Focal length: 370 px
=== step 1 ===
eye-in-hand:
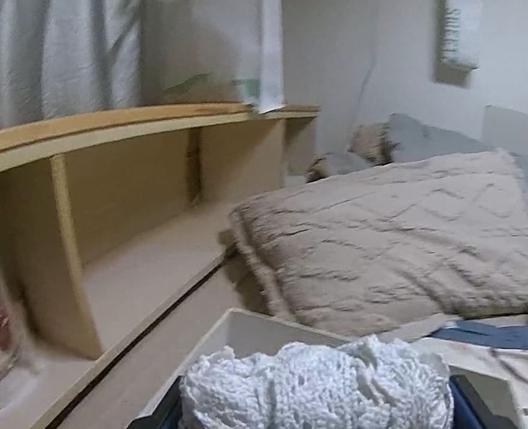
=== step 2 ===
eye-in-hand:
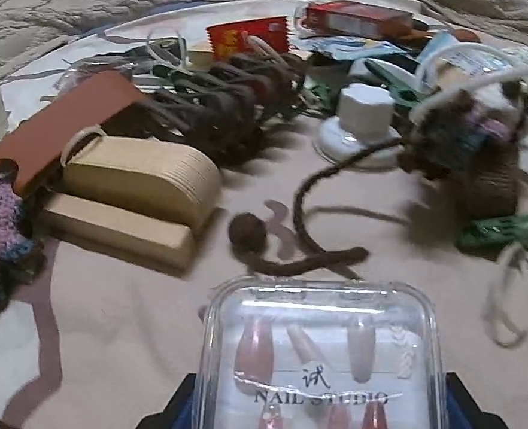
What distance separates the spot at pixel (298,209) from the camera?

About 167 millimeters from the camera.

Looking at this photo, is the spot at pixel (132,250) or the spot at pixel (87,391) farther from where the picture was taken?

Looks like the spot at pixel (132,250).

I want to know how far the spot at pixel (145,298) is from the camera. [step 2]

I'd say 144 millimeters.

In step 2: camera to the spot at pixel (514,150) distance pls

Roughly 137 millimeters from the viewpoint.

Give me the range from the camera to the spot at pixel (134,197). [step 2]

Roughly 158 millimeters from the viewpoint.

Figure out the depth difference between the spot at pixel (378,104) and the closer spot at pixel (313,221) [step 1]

It's 583 millimeters deeper.

